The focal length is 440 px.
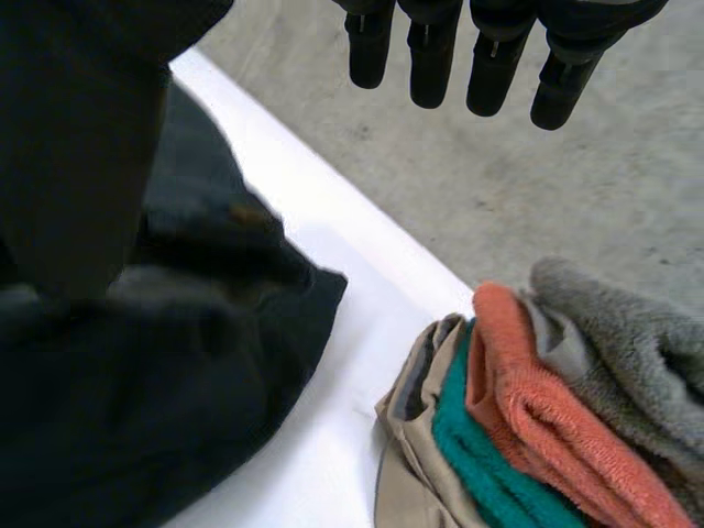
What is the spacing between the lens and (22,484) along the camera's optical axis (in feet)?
0.537

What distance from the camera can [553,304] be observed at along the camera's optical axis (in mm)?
280

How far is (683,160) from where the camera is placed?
0.532 metres

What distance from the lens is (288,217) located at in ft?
1.543

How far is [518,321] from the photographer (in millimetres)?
298

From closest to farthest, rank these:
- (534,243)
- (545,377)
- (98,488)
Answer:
(98,488), (545,377), (534,243)

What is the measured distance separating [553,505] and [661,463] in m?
0.060

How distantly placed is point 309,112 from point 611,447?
1.904ft

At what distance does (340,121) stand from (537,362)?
0.502 m

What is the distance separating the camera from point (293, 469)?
0.844ft

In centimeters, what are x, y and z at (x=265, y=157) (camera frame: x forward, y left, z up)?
(54.7, 10.4, 12.9)

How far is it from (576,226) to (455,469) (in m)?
0.457

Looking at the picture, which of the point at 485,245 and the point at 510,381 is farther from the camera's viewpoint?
the point at 485,245

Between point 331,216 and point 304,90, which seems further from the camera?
point 304,90

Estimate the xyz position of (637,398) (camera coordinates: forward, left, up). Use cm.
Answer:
(20.5, -13.8, -6.6)

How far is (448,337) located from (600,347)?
15.2 cm

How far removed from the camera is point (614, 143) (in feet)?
1.801

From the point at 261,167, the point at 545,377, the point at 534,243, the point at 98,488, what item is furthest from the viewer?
the point at 534,243

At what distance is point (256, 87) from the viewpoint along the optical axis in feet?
2.209

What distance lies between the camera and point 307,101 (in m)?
0.656

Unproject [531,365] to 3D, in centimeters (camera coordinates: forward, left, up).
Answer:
(24.2, -10.3, -5.9)

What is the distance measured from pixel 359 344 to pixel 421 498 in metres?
0.148
